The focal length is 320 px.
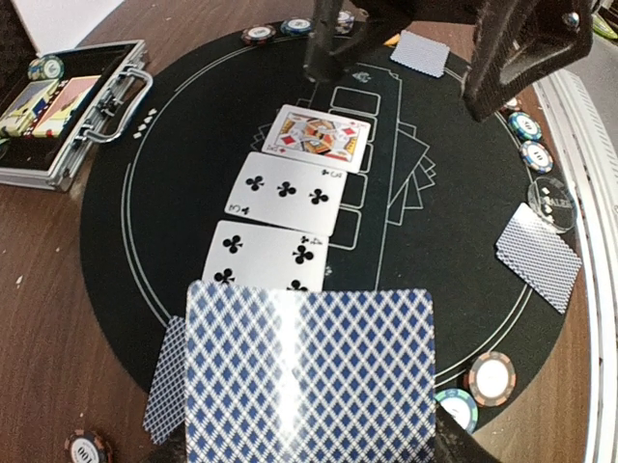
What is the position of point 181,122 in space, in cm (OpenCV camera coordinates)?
(-13.2, -11.5, 28.2)

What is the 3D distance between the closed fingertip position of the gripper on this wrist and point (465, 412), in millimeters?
144

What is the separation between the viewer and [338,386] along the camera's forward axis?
0.220ft

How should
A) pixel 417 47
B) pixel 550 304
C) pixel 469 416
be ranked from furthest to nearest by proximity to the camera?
1. pixel 417 47
2. pixel 550 304
3. pixel 469 416

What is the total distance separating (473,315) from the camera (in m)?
0.218

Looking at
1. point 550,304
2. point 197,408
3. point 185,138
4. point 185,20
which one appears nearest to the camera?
point 197,408

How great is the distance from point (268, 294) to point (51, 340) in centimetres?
25.1

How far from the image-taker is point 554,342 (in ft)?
0.686

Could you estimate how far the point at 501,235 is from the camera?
0.801 ft

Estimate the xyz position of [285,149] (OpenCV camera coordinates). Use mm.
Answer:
(-28, -79, 270)

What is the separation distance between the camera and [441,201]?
0.256 metres

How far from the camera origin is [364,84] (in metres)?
0.312

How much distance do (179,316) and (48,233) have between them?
0.168 m

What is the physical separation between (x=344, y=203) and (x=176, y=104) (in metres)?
0.204

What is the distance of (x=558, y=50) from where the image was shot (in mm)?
85

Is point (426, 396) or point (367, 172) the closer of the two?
point (426, 396)

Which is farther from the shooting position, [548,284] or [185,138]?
[185,138]

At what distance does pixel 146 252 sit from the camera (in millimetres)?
228

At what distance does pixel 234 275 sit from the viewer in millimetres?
224

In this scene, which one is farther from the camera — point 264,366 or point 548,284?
point 548,284

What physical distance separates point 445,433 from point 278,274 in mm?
173

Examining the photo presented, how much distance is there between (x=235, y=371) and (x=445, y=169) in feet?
0.857

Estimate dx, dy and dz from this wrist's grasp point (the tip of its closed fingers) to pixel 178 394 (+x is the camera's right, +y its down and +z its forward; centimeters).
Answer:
(-9.4, 5.0, 9.4)

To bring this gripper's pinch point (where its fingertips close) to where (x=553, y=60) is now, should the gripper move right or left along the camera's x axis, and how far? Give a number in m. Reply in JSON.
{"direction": "right", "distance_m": 0.087}

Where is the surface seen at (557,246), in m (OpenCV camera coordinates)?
(0.219, 0.005, 0.241)

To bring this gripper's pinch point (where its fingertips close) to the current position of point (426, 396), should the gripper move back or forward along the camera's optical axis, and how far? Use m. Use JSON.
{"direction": "back", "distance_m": 0.024}
